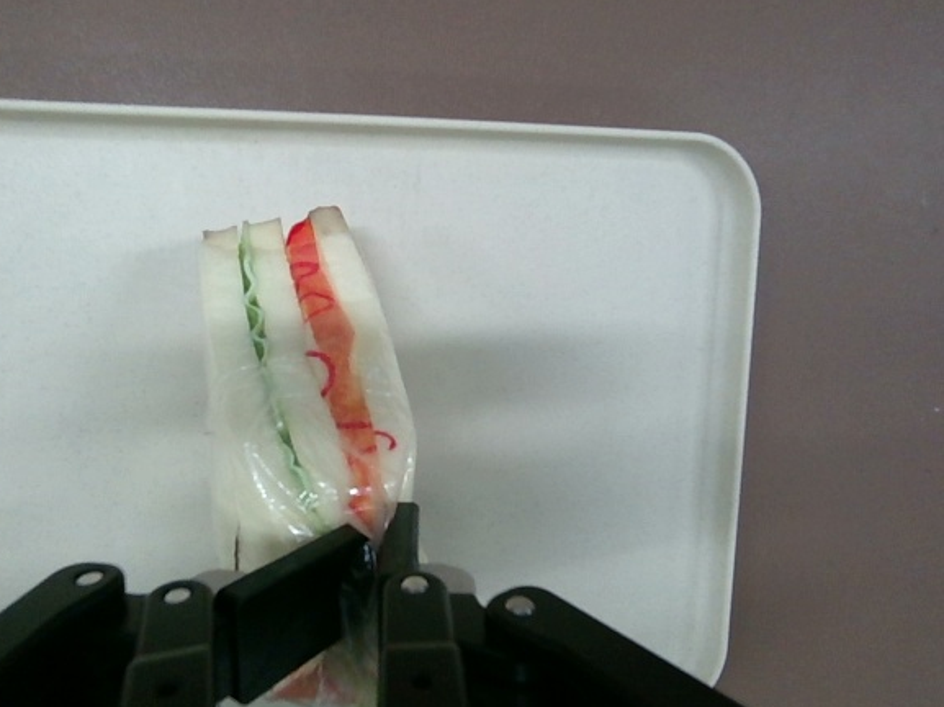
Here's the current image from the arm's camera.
### How much is the width of the sandwich at pixel (306, 375)?
[A] 10 cm
[B] 5 cm
B

### Of the cream tray at pixel (584, 341) and the sandwich at pixel (306, 375), which lies nearer to the camera?
[A] the cream tray
[B] the sandwich
B

